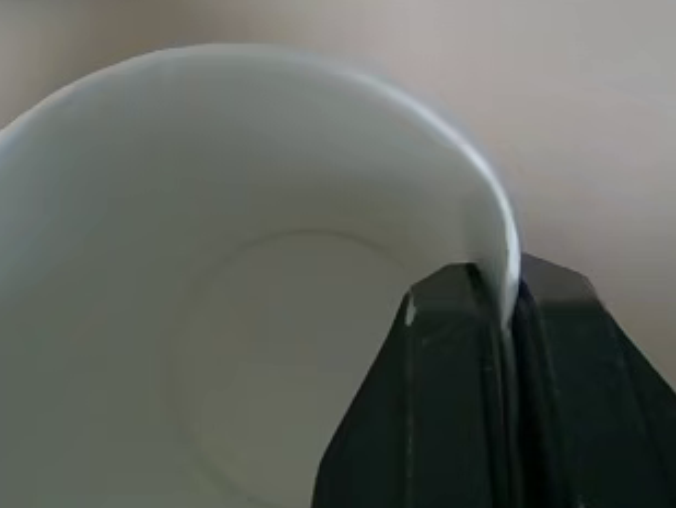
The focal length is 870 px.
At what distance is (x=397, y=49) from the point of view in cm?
18.1

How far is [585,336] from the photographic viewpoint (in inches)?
2.92

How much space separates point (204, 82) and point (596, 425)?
0.050 meters

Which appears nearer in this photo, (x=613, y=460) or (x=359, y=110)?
(x=613, y=460)

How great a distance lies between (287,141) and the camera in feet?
0.326

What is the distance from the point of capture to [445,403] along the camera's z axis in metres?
0.069

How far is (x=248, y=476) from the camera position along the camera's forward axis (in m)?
0.139

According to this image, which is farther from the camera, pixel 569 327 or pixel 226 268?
pixel 226 268

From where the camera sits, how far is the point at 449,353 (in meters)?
0.074

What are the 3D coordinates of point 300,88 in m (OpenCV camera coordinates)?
(-0.004, -0.017, 0.087)

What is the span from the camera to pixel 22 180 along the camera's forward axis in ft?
0.292

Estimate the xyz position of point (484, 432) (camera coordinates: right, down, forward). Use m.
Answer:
(0.011, 0.014, 0.067)

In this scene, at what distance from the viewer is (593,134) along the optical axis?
6.99 inches

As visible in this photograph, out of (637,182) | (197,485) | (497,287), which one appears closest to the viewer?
(497,287)

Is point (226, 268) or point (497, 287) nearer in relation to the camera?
point (497, 287)

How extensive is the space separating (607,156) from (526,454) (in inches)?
4.71

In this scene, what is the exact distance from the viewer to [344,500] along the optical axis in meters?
0.065

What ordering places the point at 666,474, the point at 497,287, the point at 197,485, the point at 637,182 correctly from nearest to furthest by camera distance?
the point at 666,474
the point at 497,287
the point at 197,485
the point at 637,182

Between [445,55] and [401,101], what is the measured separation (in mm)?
100

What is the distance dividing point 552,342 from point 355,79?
32 millimetres

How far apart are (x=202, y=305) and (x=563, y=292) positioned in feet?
0.229

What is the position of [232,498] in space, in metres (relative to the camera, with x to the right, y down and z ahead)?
(-0.016, 0.037, 0.137)

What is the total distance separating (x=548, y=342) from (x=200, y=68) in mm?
42
